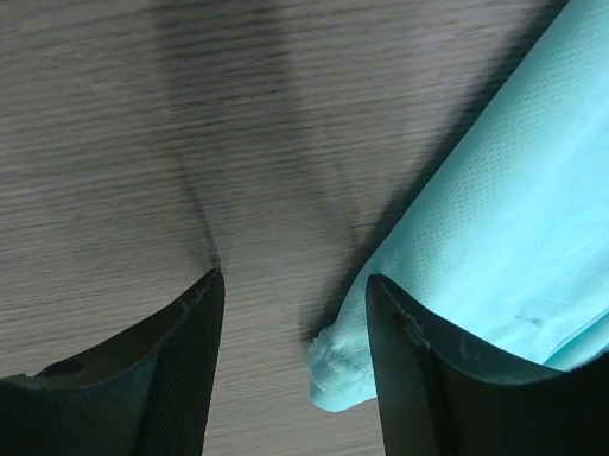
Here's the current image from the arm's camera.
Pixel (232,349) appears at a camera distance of 18 centimeters.
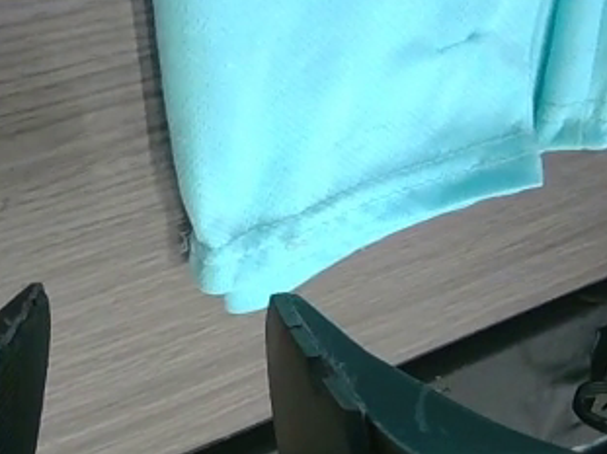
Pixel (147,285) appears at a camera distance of 20 centimeters.
